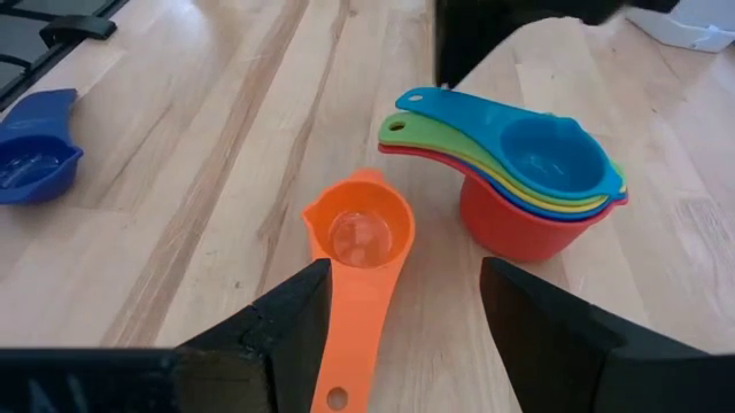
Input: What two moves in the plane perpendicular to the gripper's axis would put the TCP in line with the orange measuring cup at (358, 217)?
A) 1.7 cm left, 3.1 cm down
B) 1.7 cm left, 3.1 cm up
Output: A) 1.7 cm left, 3.1 cm down
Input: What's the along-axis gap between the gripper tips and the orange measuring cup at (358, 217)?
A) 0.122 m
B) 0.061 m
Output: A) 0.122 m
